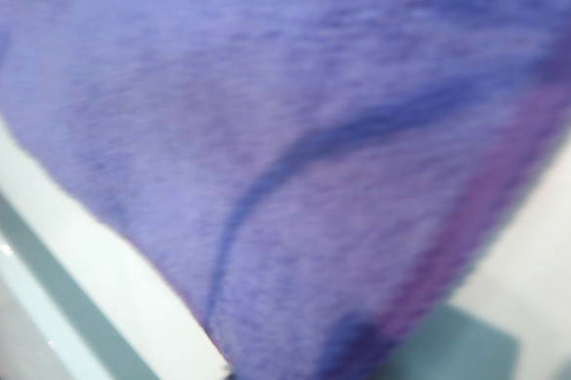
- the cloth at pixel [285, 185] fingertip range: 4.4 centimetres.
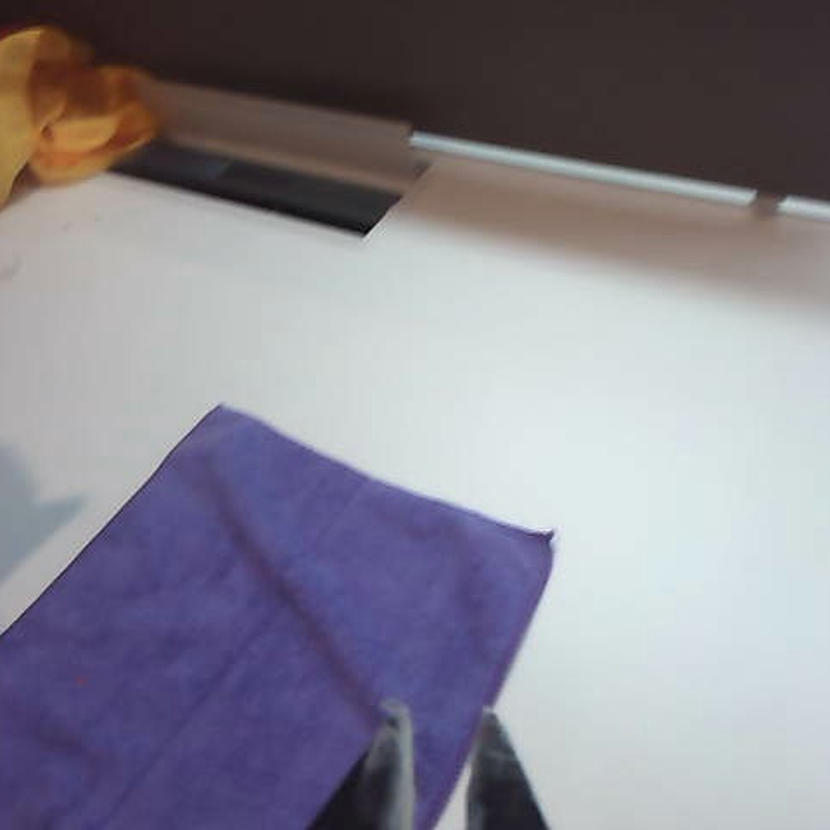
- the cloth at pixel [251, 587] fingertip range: 42.8 centimetres.
